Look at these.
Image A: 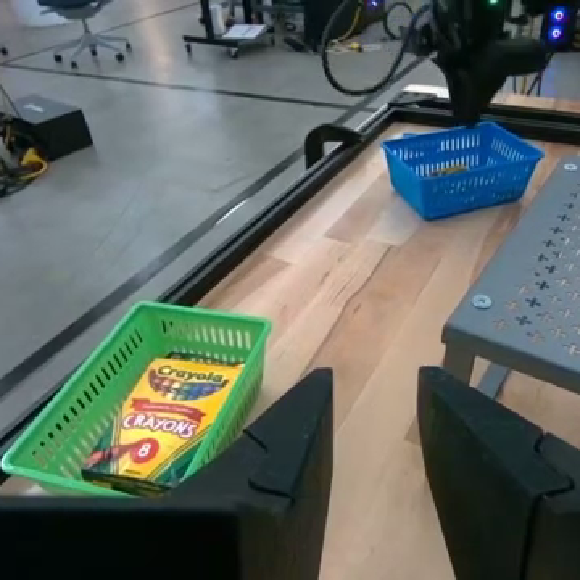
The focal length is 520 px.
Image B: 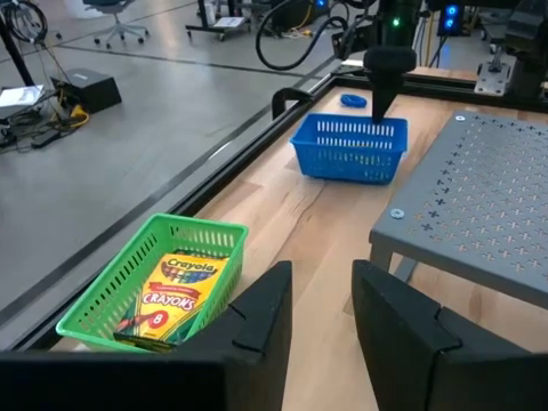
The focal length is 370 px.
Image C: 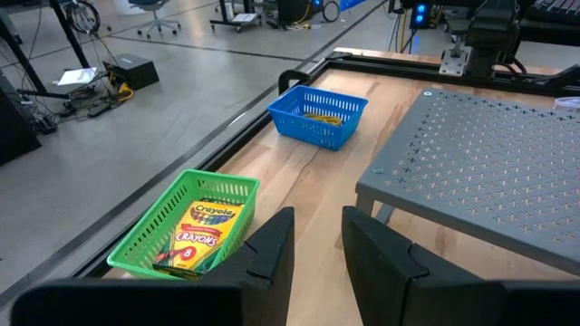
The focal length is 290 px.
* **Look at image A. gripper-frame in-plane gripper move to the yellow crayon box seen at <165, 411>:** 120 mm to the left, 136 mm down
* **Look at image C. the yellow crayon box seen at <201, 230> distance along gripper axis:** 203 mm
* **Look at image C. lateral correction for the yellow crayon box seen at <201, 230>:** Left
